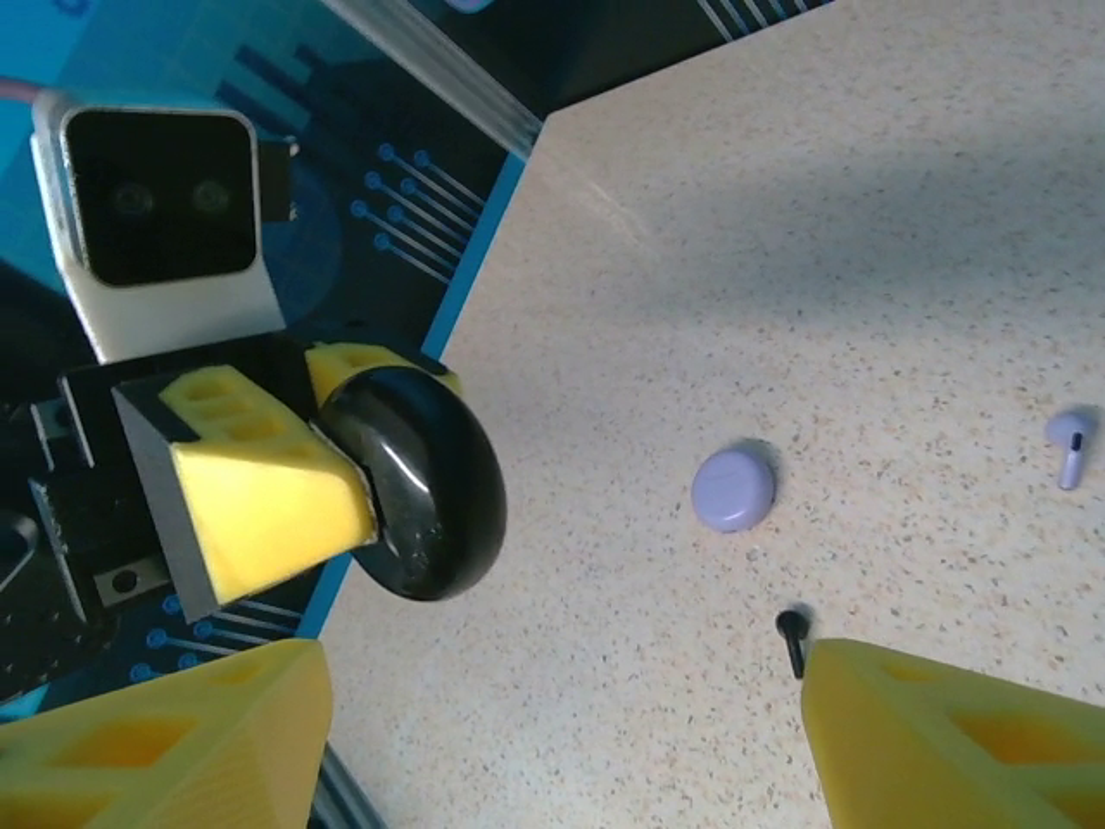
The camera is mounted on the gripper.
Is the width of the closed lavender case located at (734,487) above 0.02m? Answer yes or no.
Yes
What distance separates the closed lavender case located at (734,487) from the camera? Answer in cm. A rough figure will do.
About 38cm from the camera.
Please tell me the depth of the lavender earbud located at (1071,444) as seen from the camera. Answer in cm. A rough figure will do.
About 28cm from the camera.
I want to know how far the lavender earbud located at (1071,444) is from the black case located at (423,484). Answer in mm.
My estimate is 282mm.
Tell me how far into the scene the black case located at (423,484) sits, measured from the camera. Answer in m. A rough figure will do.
The black case located at (423,484) sits about 0.12m away.
